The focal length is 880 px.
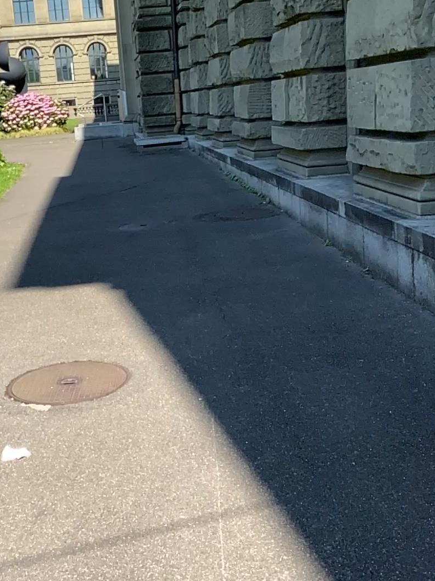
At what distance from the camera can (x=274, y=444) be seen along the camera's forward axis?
12.1 feet

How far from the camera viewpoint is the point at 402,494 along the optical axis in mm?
3161

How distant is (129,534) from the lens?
305 cm

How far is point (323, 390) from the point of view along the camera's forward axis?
424 centimetres

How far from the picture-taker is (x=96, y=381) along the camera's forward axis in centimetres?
465

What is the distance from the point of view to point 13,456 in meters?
3.77

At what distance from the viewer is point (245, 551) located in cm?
289
